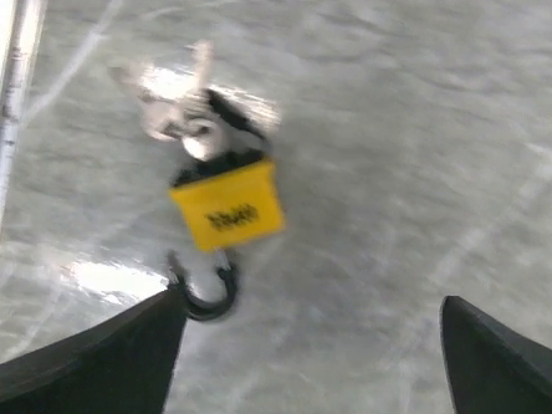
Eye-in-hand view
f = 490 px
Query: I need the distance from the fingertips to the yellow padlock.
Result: 0.092 metres.
